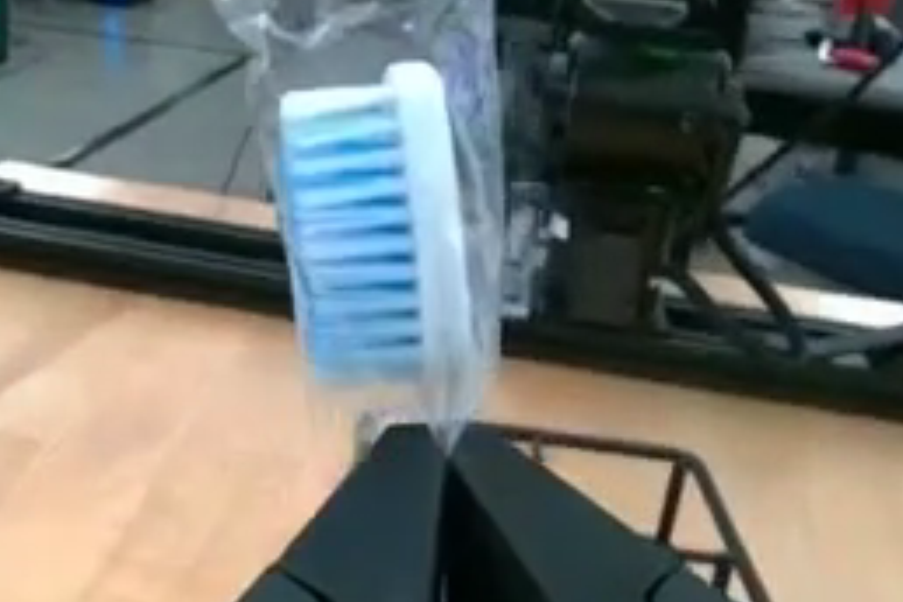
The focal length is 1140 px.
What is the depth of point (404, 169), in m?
0.107
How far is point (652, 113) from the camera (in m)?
0.483
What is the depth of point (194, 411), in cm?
44.1
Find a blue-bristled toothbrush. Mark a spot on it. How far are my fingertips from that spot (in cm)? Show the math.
Where the fingertips would meet: pixel (428, 459), depth: about 11.0 cm
Blue-bristled toothbrush: pixel (365, 134), depth: about 10.8 cm
Forward = object depth - fingertip depth = 10.8 - 11.0 = -0.2 cm
Right of the fingertips: about -0.6 cm
Down from the fingertips: about -3.1 cm
Straight-line distance = sqrt(forward^2 + right^2 + down^2) = sqrt((-0.2)^2 + (-0.6)^2 + (-3.1)^2) = 3.2 cm
